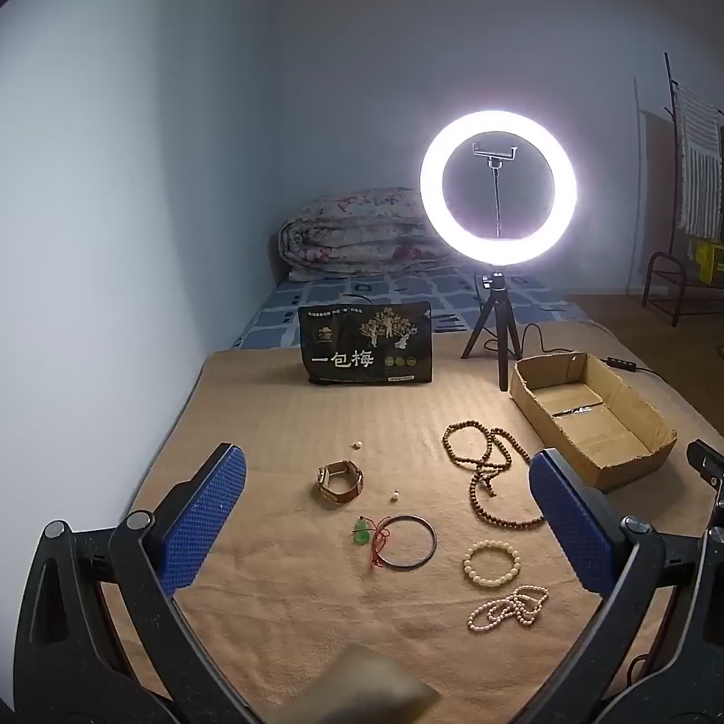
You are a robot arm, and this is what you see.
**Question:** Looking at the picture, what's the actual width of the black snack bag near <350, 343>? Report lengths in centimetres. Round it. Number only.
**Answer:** 14

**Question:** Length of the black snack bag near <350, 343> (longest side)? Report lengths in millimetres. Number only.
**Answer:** 232

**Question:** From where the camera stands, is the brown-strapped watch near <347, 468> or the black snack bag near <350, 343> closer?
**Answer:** brown-strapped watch

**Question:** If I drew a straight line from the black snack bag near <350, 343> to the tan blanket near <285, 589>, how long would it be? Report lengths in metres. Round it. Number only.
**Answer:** 0.42

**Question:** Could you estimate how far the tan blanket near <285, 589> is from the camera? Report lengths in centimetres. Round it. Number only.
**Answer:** 28

